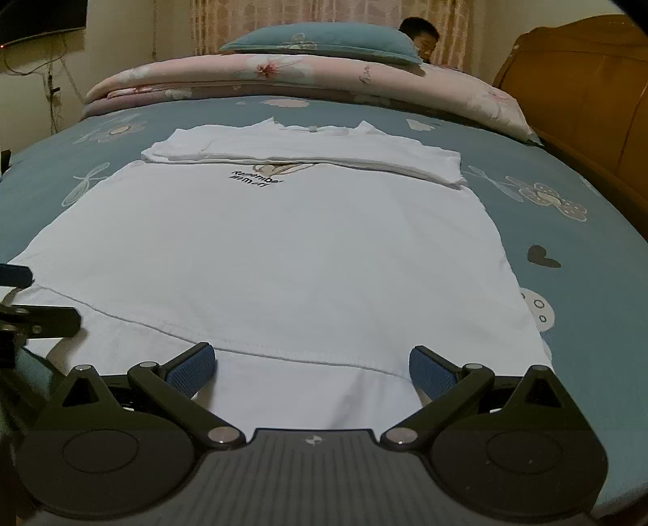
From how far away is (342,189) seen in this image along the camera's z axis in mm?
287

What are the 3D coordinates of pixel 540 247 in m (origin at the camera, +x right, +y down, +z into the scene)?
(0.231, -0.033, 0.244)

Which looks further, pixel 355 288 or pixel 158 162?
pixel 158 162

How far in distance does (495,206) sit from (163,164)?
436mm

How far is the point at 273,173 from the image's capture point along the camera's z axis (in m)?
0.322

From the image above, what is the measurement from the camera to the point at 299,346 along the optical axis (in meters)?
0.152

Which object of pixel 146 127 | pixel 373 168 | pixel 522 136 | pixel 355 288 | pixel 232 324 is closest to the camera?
pixel 232 324

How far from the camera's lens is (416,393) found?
133 millimetres

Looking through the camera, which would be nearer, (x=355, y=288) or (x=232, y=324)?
(x=232, y=324)

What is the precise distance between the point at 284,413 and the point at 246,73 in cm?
107.5

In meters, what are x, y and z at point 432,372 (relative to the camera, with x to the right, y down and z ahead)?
(0.046, 0.036, 0.107)

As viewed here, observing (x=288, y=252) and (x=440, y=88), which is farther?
(x=440, y=88)

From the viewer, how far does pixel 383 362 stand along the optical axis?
0.480 feet

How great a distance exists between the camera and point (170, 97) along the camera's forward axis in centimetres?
94.1

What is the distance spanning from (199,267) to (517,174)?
547 millimetres

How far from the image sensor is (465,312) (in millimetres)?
173

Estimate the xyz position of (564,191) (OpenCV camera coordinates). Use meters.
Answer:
(0.495, -0.173, 0.424)

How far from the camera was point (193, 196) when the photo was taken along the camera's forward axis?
27.8 cm

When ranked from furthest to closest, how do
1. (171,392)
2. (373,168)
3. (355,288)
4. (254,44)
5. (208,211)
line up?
(254,44) > (373,168) > (208,211) > (355,288) > (171,392)

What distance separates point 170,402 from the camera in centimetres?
6.7

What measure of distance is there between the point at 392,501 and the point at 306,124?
61.4cm

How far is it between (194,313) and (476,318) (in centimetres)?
17.2

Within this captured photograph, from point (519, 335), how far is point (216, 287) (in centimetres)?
19.7
